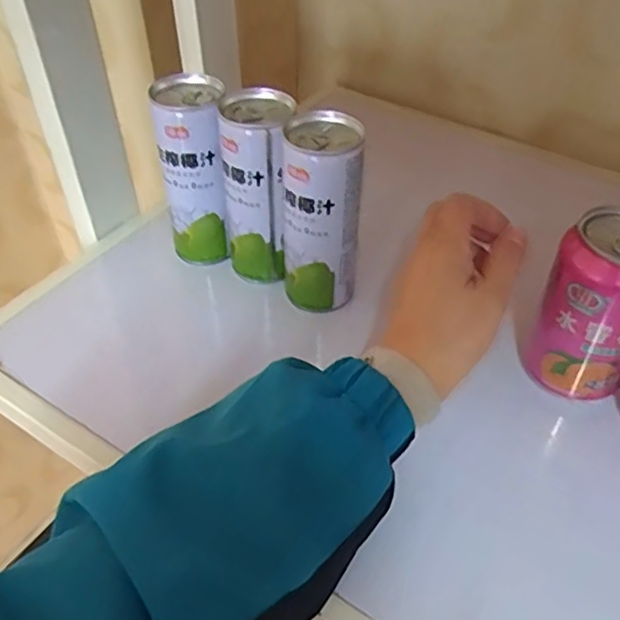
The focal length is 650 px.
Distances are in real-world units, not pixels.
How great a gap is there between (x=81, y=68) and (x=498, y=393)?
0.359 meters

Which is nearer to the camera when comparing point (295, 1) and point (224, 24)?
point (224, 24)

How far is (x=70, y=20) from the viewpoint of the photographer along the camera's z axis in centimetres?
43.1

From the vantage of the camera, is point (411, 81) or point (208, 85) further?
point (411, 81)

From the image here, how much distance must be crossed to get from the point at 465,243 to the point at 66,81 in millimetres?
294

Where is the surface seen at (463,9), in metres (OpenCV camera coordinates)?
(0.148, -0.289, 0.629)

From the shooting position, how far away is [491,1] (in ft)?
2.008

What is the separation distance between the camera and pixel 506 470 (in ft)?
1.207

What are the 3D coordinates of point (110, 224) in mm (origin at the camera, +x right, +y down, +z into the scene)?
(-162, -70, 529)

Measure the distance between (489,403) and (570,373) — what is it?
0.057 metres

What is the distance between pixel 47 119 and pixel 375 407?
31.5 cm

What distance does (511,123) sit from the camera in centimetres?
67.5

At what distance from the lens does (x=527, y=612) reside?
1.044 ft

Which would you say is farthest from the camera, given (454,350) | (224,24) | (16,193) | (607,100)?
(16,193)

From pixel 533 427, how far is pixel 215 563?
21.4cm

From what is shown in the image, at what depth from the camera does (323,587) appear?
1.037 ft

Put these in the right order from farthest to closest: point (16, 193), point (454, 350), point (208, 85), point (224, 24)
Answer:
1. point (16, 193)
2. point (224, 24)
3. point (208, 85)
4. point (454, 350)

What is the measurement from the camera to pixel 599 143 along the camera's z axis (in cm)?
63.7

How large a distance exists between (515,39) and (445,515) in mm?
477

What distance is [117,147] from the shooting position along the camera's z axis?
512 mm

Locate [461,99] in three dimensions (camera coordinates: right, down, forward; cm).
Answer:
(16.0, -22.2, 68.8)

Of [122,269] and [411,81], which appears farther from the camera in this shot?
[411,81]

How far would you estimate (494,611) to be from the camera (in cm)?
31.7
